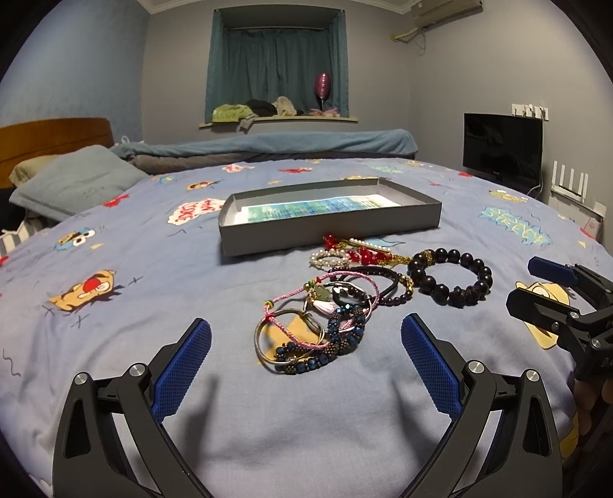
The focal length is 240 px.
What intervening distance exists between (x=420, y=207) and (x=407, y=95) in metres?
2.75

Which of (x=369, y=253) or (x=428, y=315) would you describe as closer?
(x=428, y=315)

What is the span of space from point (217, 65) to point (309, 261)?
8.644 feet

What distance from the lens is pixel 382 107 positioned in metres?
2.16

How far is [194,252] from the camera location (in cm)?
27.4

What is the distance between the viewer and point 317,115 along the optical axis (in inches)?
92.77

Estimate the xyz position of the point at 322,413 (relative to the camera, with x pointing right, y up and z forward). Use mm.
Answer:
(8, -84, 104)

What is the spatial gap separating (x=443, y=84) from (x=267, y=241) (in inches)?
97.50

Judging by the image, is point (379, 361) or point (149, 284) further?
point (149, 284)

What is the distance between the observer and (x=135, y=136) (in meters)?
1.62

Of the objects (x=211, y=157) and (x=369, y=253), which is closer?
(x=369, y=253)

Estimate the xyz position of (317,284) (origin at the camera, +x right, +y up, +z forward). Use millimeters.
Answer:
(8, -23, 181)

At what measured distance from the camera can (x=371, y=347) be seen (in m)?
0.14

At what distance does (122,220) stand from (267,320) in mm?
460

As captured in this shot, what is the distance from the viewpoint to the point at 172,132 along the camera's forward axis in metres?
1.90

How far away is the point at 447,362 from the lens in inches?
2.67

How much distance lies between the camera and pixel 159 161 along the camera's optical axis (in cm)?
101.7

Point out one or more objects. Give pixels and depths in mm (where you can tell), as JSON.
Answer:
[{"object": "folded blue blanket", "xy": [267, 144], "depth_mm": 1151}, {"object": "open grey box", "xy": [329, 225], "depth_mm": 262}, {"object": "big dark bead bracelet", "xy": [450, 277]}, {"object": "silver bangle", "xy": [286, 338]}, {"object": "TV", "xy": [502, 147]}, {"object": "window sill", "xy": [277, 118]}]
